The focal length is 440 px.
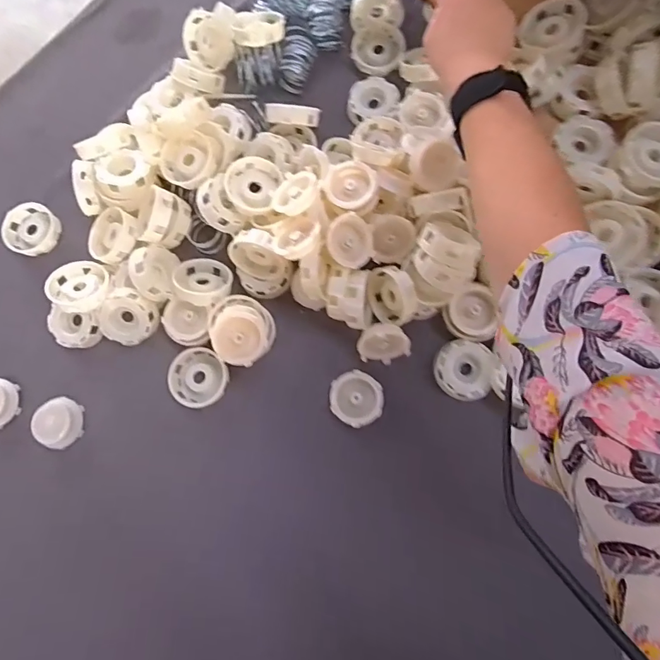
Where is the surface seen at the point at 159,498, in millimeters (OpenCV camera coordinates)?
(-211, 207, 557)

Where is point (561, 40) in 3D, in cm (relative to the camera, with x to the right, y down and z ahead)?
(22.8, -28.6, 42.2)

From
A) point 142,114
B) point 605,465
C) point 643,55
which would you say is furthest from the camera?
point 142,114

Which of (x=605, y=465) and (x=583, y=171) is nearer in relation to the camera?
(x=605, y=465)

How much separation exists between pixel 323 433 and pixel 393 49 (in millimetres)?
473

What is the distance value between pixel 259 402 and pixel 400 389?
185mm

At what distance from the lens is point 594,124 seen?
0.418 meters

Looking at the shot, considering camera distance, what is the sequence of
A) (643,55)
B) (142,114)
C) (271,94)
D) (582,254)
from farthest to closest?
(271,94) → (142,114) → (643,55) → (582,254)

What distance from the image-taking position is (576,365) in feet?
0.737

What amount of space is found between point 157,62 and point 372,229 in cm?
40.4

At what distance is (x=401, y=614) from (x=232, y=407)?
0.296 metres

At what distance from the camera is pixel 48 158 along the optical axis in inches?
22.02

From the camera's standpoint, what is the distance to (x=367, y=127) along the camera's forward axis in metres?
0.479

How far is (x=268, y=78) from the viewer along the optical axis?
498 millimetres

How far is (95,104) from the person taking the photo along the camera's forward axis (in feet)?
1.860

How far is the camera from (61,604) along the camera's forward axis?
0.500 meters

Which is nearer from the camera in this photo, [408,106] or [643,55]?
[643,55]

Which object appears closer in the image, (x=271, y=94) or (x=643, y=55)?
(x=643, y=55)

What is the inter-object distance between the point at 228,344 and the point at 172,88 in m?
0.318

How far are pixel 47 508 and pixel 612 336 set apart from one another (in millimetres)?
576

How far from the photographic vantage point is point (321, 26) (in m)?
0.493

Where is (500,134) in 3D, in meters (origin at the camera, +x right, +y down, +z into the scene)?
(0.119, -0.137, 0.301)

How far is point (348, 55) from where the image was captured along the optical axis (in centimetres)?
51.2
